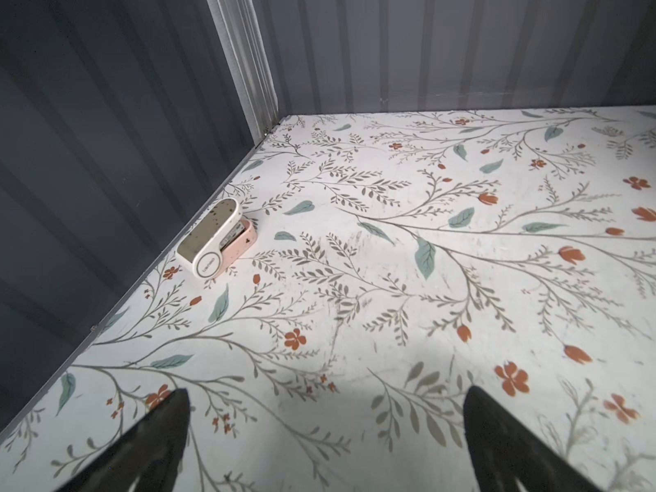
Query: How far away does the spot at pixel <601, 309> sit from the point where this was shot (cm)? Number only.
Result: 16.9
Query: Tell me how far into the scene the pink-white stapler sits, measured from the camera. Use cm. Number only.
Result: 21.9
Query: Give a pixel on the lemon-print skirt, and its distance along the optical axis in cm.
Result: No lemon-print skirt visible
Query: The spot at pixel <439, 42> closer than 20 centimetres to the lens? Return a boolean.
Result: False
